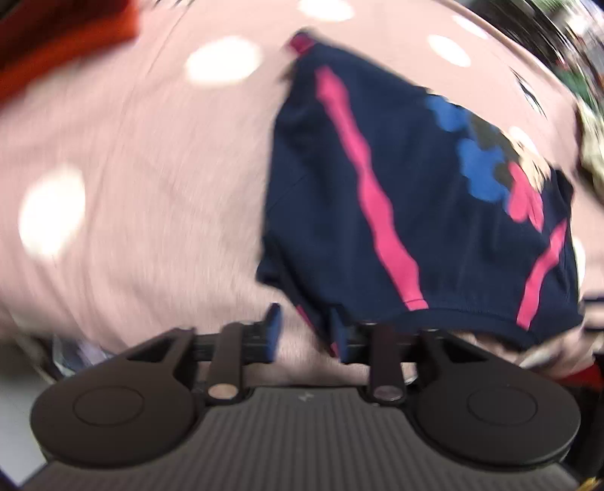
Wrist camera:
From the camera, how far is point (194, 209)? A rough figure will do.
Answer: Point (194, 209) sits 0.16 m from the camera.
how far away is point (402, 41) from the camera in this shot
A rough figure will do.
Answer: The depth at point (402, 41) is 0.27 m.
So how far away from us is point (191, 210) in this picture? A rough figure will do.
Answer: Point (191, 210) has a depth from the camera of 0.16 m.
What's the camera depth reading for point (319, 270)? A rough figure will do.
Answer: Along the camera's viewing axis, point (319, 270) is 0.15 m out.
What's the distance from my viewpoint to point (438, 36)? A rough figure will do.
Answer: Along the camera's viewing axis, point (438, 36) is 0.30 m out.
